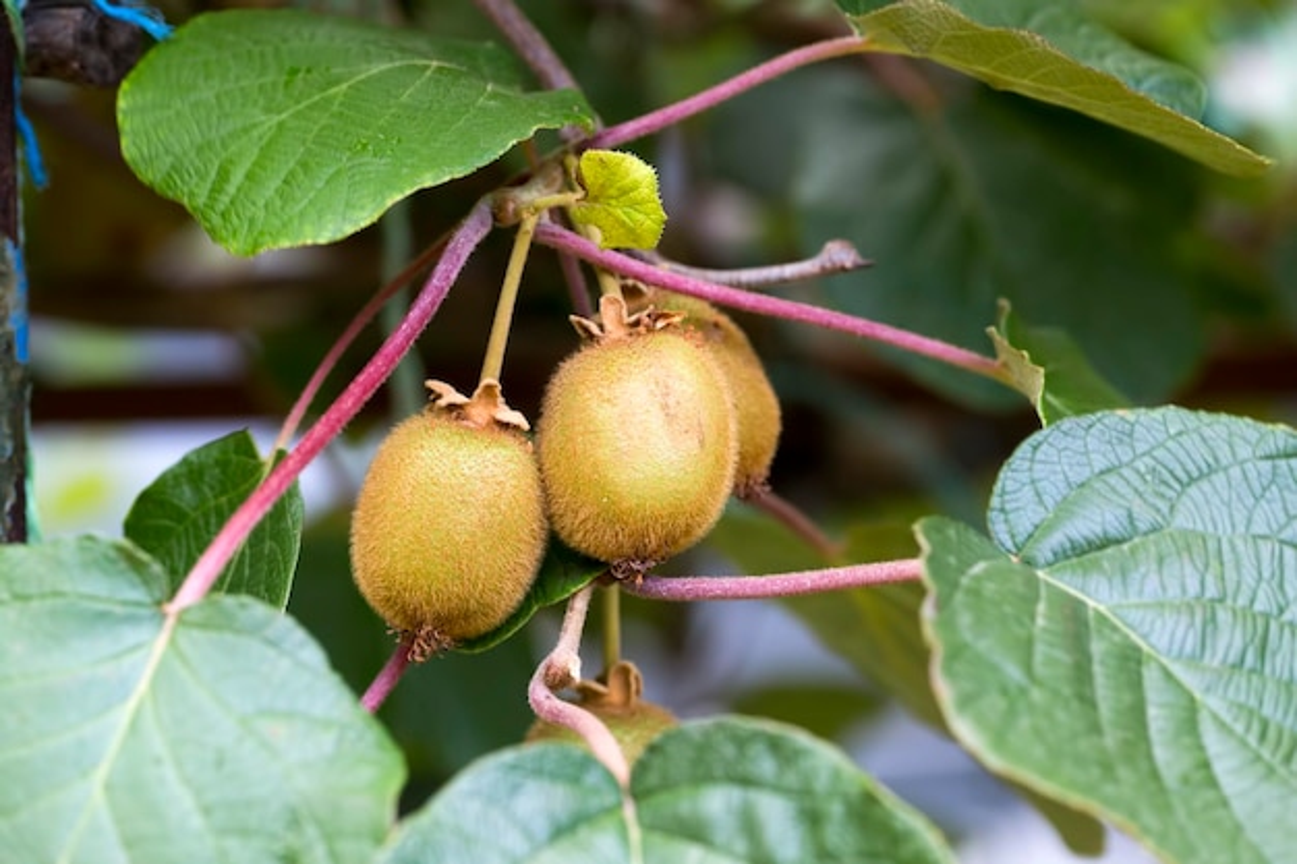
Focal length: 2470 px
> What depth would a depth sensor at the camera report for the green leaf at pixel (318, 123) in cm?
Approximately 62.5cm
> how far away is the fuzzy brown kiwi at pixel (637, 444) from the camera in this shot
Answer in cm.
Approximately 58.7cm
> What's the 3D distance the fuzzy brown kiwi at pixel (637, 444) to the hairy stalk at pixel (769, 303) in cm?
Approximately 5.6cm
> Could you estimate how far the hairy stalk at pixel (769, 303) is from the camera in cm?
Approximately 61.6cm
